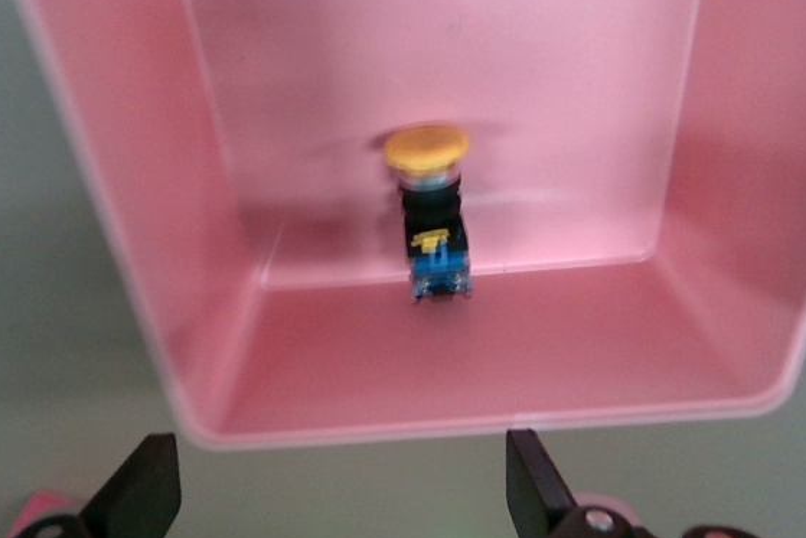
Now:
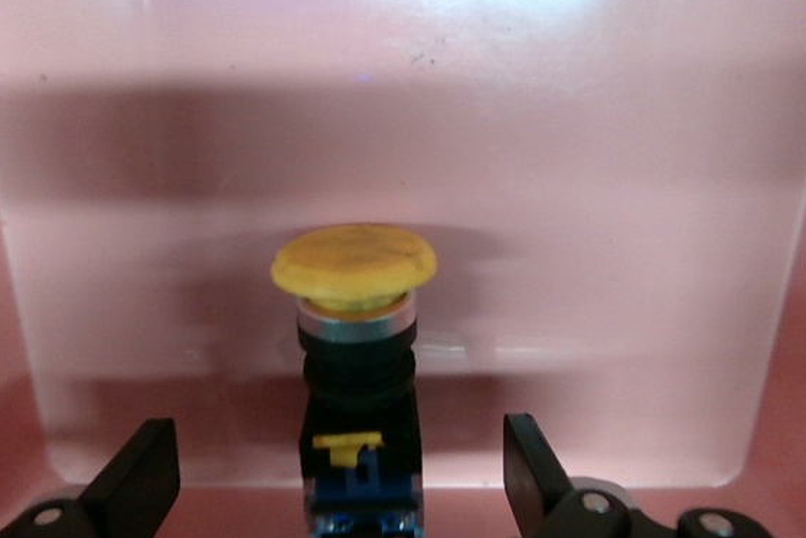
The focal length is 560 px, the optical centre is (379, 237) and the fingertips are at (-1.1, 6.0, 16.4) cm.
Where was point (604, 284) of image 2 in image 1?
[565, 146]
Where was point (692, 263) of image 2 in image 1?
[618, 128]
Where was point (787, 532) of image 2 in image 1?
[675, 279]
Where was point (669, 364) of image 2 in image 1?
[607, 190]
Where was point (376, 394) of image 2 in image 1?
[442, 217]
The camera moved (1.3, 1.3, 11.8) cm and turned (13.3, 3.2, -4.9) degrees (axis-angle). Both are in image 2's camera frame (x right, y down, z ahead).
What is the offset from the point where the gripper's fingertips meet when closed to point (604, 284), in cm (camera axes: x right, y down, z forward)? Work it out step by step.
Match in image 1: (565, 146)
Lens distortion: small
With the camera's turn undone = (565, 146) rotated by (-13.3, -3.2, 4.9) degrees = (531, 292)
Parallax in x = 531 - 604 = -73 px
Pixels from centre = 531 - 379 = 152 px
Depth = (focal length · move right - pixels from centre · move ahead) / parallax = (560 · 1.3 - 152 · 11.8) / (-73) = (728 - 1793.6) / (-73) = -1065.6 / (-73) = 14.6 cm
Right of the camera = (x - centre x) · depth / focal length = (604 - 379) · 14.6 / 560 = 5.9 cm
Down from the camera = (y - centre y) · depth / focal length = (284 - 237) · 14.6 / 560 = 1.2 cm
Offset = (right, down, depth) - fingertips = (5.9, 1.2, 14.6) - (-1.1, 6.0, 16.4) = (7.0, -4.8, -1.8) cm
If I closed now, would that point be between the fingertips? no
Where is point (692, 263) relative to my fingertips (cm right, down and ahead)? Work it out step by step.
Match in image 1: (618, 128)
Lens distortion: small
With the camera's turn undone = (618, 128) rotated by (-13.3, -3.2, 4.9) degrees = (581, 279)
Parallax in x = 581 - 692 = -111 px
Pixels from centre = 581 - 379 = 202 px
Depth = (focal length · move right - pixels from centre · move ahead) / parallax = (560 · 1.3 - 202 · 11.8) / (-111) = (728 - 2383.6) / (-111) = -1655.6 / (-111) = 14.9 cm
Right of the camera = (x - centre x) · depth / focal length = (692 - 379) · 14.9 / 560 = 8.3 cm
Down from the camera = (y - centre y) · depth / focal length = (263 - 237) · 14.9 / 560 = 0.7 cm
Offset = (right, down, depth) - fingertips = (8.3, 0.7, 14.9) - (-1.1, 6.0, 16.4) = (9.4, -5.3, -1.5) cm
If I closed now, would that point be between the fingertips? no
